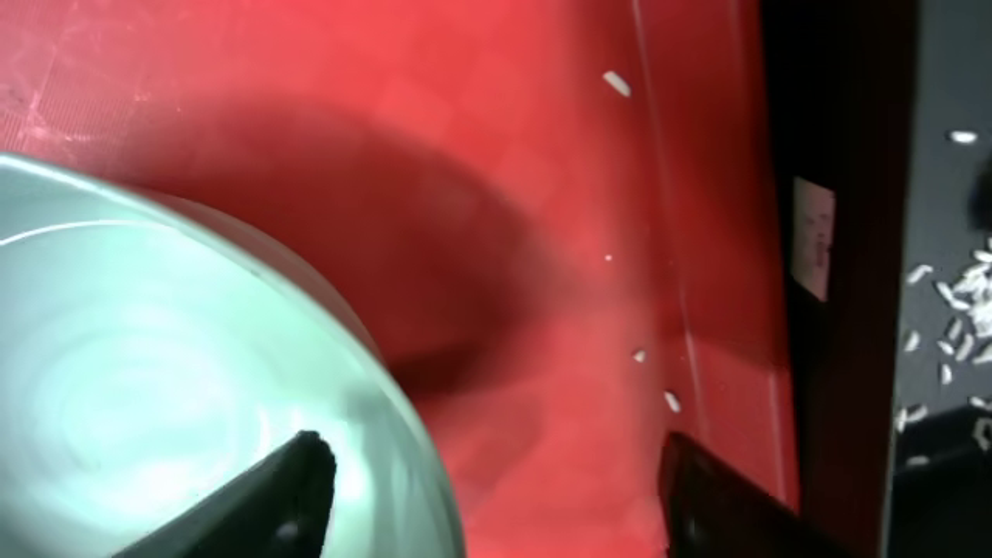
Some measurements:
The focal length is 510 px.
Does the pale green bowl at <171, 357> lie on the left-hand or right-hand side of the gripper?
left
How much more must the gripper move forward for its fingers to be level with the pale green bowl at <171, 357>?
0.010 meters
